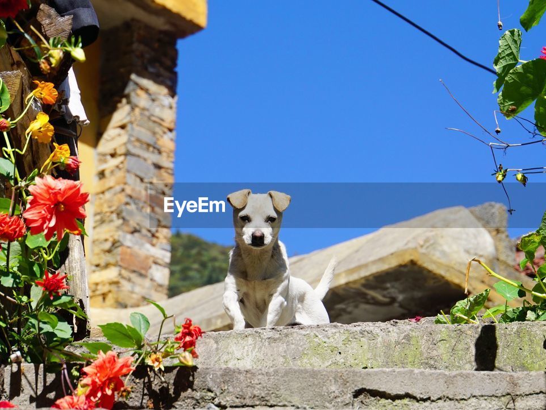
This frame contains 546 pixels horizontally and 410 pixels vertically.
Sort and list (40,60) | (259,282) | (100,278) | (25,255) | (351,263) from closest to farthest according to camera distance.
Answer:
(40,60)
(25,255)
(259,282)
(351,263)
(100,278)

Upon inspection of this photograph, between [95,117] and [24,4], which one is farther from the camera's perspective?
[95,117]

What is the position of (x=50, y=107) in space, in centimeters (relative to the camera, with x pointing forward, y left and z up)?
(382, 96, 42)

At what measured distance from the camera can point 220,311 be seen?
6850mm

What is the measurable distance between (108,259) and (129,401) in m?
7.59

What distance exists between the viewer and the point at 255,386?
2.50 meters

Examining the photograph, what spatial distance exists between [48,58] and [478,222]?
5.83m

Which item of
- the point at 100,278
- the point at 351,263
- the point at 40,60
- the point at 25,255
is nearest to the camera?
the point at 40,60

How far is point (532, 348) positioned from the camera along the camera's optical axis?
2.99m

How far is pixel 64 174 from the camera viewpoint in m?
3.99

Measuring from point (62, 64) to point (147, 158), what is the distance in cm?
681

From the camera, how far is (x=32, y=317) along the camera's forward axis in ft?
8.98

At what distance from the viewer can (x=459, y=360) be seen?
10.1 feet

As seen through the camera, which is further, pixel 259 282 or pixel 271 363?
pixel 259 282

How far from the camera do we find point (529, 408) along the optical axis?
261cm

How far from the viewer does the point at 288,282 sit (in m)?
4.96

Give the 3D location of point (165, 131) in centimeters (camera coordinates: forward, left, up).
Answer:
(1078, 131, 89)

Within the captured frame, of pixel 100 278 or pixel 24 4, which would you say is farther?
pixel 100 278

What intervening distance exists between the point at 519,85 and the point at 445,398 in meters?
1.07

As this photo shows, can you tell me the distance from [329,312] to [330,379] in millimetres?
4603

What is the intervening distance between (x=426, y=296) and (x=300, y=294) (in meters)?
1.99

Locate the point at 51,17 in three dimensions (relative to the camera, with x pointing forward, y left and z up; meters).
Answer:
(3.61, 0.91, 0.77)

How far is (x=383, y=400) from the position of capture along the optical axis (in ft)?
8.30
